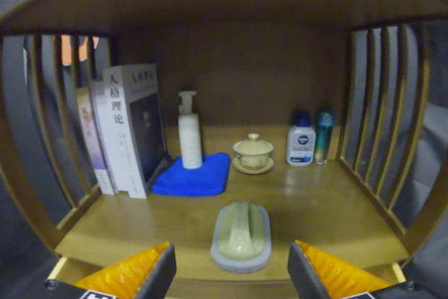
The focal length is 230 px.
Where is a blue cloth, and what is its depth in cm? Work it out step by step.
Location: (183, 181)
Endpoints: (157, 180), (227, 173)
Size in pixels = sqrt((227 - 157)^2 + (180 - 173)^2) = 70 px
True size ≈ 14.5 cm
Distance from the camera = focal length * true size / size in pixels = 230 * 14.5 / 70 = 47.6 cm
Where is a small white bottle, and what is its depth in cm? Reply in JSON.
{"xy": [302, 136], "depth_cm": 49.3}
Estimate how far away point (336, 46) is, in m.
0.42
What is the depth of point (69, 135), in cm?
32.2
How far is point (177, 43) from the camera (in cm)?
42.9
